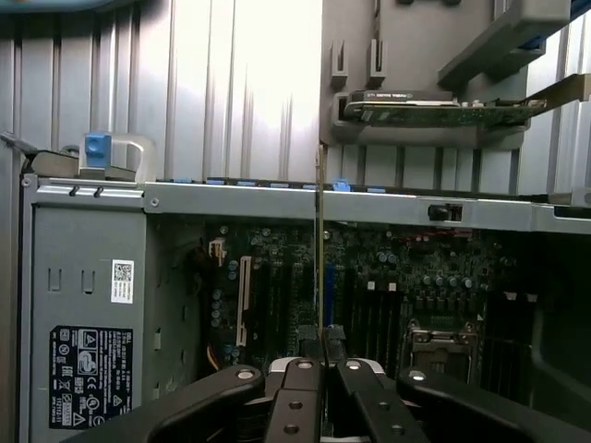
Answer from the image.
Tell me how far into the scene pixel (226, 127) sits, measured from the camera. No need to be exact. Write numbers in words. thirty-seven centimetres
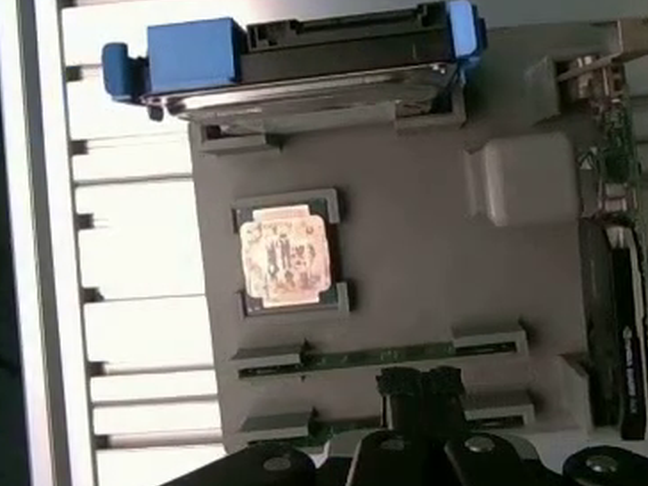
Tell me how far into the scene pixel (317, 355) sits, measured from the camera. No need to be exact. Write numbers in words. thirty-seven centimetres
